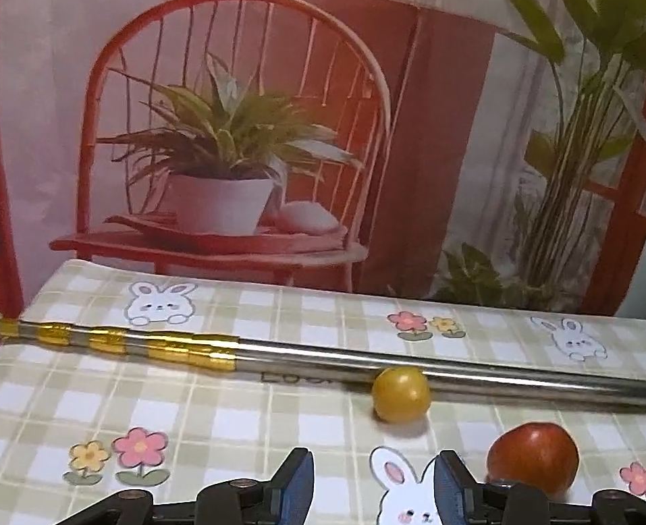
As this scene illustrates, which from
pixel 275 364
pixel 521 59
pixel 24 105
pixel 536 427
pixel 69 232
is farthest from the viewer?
pixel 69 232

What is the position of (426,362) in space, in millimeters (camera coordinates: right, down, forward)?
(89, 85, 422)

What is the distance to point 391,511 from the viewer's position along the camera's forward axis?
312 millimetres

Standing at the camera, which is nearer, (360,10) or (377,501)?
(377,501)

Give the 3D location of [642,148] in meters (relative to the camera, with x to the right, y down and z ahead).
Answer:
(0.508, -0.206, 0.692)

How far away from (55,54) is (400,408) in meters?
0.588

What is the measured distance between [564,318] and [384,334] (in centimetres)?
25.0

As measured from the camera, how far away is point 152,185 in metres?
0.659

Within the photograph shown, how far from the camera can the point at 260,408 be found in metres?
0.390

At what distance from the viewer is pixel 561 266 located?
78.0 cm

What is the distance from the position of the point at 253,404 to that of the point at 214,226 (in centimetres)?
35.9

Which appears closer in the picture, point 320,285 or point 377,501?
point 377,501

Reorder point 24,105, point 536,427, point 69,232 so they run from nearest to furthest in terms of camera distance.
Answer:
point 536,427
point 24,105
point 69,232

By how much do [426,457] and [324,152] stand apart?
43.5cm

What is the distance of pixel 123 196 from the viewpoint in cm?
66.2

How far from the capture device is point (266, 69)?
605 mm

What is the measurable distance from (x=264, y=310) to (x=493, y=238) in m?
0.409

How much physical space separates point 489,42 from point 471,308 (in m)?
0.357

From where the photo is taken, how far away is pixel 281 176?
678 mm

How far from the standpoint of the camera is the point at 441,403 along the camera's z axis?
1.363 ft

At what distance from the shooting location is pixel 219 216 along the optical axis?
0.694 metres

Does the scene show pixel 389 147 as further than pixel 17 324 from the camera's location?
Yes

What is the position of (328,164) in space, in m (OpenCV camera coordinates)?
(0.006, -0.132, 0.679)
